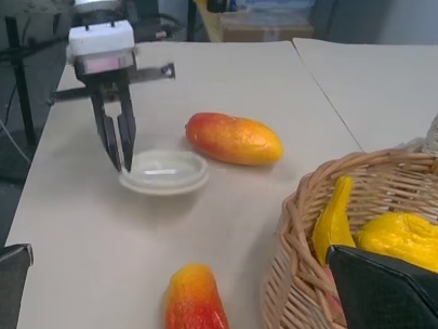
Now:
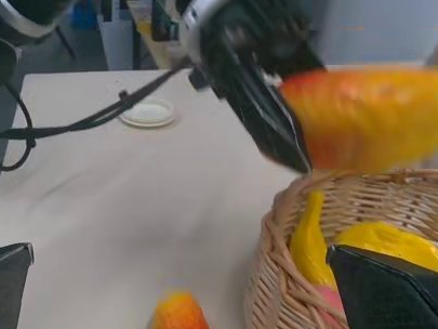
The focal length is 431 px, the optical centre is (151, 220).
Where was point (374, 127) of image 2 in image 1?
moved
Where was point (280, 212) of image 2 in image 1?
[303, 196]
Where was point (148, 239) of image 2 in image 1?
[175, 212]
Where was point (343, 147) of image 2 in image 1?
moved
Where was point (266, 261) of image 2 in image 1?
[281, 242]
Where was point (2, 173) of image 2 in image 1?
[42, 137]
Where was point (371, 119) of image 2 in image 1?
moved
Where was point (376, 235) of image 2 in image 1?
[406, 227]
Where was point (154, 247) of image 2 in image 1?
[179, 220]
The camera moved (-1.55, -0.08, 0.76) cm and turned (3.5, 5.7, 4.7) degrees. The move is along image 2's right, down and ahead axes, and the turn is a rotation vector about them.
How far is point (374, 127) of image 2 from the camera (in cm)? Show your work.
Match in image 1: it moved, so can't triangulate
Depth ≈ 18.4 cm
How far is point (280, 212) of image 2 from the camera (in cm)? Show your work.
Match in image 1: (303, 196)
Lens distortion: small
With the camera's turn undone = (303, 196) rotated by (-3.5, -5.7, -4.7) degrees = (255, 212)
Disparity in x = 255 - 280 = -25 px
Pixels from centre = 255 - 151 = 104 px
Depth = (focal length * move right - pixels from centre * move ahead) / disparity = (431 * (-1.55) - 104 * 0.76) / (-25) = (-668.05 - 79.04) / (-25) = -747.09 / (-25) = 29.9 cm
